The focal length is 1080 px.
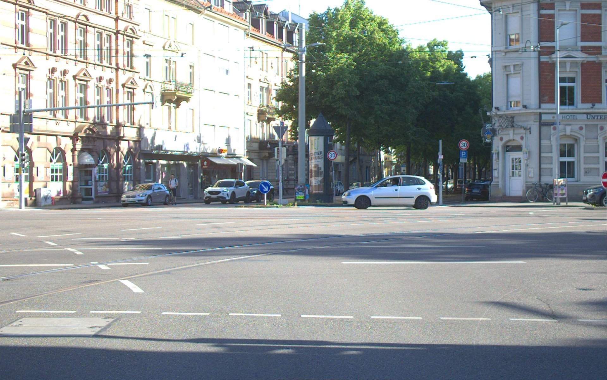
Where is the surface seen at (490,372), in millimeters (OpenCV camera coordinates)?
(1447, 1419, 8307)

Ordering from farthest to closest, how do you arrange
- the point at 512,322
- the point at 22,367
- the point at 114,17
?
the point at 114,17 → the point at 512,322 → the point at 22,367

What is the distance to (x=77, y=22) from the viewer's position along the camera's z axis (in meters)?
67.1

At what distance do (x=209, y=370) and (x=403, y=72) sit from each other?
2419 inches

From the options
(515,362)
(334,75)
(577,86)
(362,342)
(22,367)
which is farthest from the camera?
(334,75)

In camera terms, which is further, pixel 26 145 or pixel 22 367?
pixel 26 145

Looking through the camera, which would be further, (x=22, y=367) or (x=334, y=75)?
(x=334, y=75)

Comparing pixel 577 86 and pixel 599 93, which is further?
pixel 577 86

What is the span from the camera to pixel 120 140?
7260 centimetres

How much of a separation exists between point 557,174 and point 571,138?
6.73ft

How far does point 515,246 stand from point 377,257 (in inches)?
152

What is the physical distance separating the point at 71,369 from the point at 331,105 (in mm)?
64747

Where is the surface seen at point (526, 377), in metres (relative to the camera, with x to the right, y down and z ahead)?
(1.68, 1.42, 8.07)

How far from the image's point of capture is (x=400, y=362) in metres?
8.55

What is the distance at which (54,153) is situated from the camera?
64.0 meters

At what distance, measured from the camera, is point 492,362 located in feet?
28.4

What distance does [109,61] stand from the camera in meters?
71.5

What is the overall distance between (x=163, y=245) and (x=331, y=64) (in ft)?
162

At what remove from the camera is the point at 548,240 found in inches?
879

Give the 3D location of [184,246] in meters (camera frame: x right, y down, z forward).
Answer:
(-2.20, 1.11, 20.29)

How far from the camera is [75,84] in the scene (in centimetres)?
6717

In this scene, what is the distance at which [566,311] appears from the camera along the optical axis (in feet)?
38.8

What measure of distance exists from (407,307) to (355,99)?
56.4m
